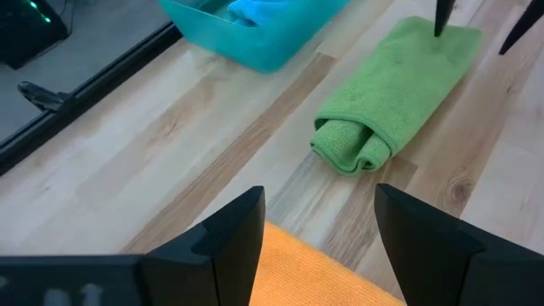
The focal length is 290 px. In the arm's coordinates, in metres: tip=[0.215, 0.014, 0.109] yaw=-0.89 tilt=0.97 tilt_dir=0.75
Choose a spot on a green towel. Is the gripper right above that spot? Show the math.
Green towel: at (376, 111)
Where the gripper would land: (324, 268)
Offset right in the image ≈ 0.051 m
Offset up in the image ≈ 0.112 m
Image right, in the arm's axes = (cos(yaw), sin(yaw)) = (cos(-0.89), sin(-0.89)) = (0.629, -0.777)
Image up, in the arm's axes = (-sin(yaw), cos(yaw)) = (0.777, 0.629)
Move = offset right × image right + offset up × image up = 0.051 × (0.629, -0.777) + 0.112 × (0.777, 0.629) = (0.119, 0.031) m
New position = tip + move = (0.215, 0.014) + (0.119, 0.031) = (0.334, 0.045) m
Distance to move = √(0.119² + 0.031²) = 0.123 m
Lined up (within 0.02 m)? 0.123 ≥ 0.02, so no
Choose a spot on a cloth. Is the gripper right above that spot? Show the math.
Cloth: at (253, 10)
Where the gripper would land: (324, 268)
Offset right in the image ≈ -0.057 m
Offset up in the image ≈ 0.255 m
Image right, in the arm's axes = (cos(yaw), sin(yaw)) = (cos(-0.89), sin(-0.89)) = (0.629, -0.777)
Image up, in the arm's axes = (-sin(yaw), cos(yaw)) = (0.777, 0.629)
Move = offset right × image right + offset up × image up = -0.057 × (0.629, -0.777) + 0.255 × (0.777, 0.629) = (0.162, 0.205) m
New position = tip + move = (0.215, 0.014) + (0.162, 0.205) = (0.377, 0.219) m
Distance to move = √(0.162² + 0.205²) = 0.261 m
Lined up (within 0.02 m)? 0.261 ≥ 0.02, so no
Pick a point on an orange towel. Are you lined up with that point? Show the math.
Orange towel: at (303, 279)
Where the gripper would land: (324, 268)
Offset right in the image ≈ -0.016 m
Offset up in the image ≈ -0.007 m
Image right, in the arm's axes = (cos(yaw), sin(yaw)) = (cos(-0.89), sin(-0.89)) = (0.629, -0.777)
Image up, in the arm's axes = (-sin(yaw), cos(yaw)) = (0.777, 0.629)
Move = offset right × image right + offset up × image up = -0.016 × (0.629, -0.777) + (-0.007) × (0.777, 0.629) = (-0.016, 0.008) m
New position = tip + move = (0.215, 0.014) + (-0.016, 0.008) = (0.199, 0.022) m
Distance to move = √((-0.016)² + 0.008²) = 0.018 m
Lined up (within 0.02 m)? 0.018 < 0.02, so yes
